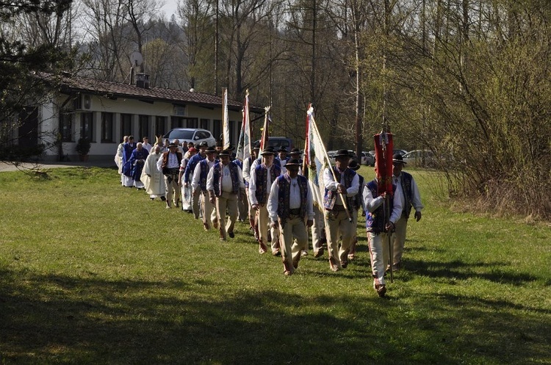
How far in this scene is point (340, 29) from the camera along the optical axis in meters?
51.7

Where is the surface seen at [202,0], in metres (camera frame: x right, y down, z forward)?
(-5.31, -13.23, 61.16)

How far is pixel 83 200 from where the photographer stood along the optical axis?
24.2 meters

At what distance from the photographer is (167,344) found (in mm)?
8148

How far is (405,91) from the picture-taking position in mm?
22391

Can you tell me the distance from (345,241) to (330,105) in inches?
1874

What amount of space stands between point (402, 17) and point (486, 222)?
6.04 metres

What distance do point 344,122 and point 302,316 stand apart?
52.0 m

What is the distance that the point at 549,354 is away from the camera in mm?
8016

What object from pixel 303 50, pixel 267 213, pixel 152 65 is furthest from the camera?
pixel 152 65

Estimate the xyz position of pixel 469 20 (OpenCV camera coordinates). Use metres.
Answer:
(5.03, -4.22, 21.88)

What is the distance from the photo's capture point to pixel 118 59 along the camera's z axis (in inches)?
2507

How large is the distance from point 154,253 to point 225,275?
238 cm

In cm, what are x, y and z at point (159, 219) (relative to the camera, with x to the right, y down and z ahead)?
(-271, 85, 1959)

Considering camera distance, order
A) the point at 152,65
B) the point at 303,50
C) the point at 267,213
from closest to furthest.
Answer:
the point at 267,213, the point at 303,50, the point at 152,65

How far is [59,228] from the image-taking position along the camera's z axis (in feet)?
57.0

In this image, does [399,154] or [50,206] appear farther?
[50,206]

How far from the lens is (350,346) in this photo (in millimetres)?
8172

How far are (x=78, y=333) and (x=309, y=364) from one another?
250 centimetres

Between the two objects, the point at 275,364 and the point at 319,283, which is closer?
the point at 275,364

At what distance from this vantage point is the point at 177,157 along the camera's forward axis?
2238 cm

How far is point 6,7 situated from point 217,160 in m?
7.92

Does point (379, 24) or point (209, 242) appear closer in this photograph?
point (209, 242)
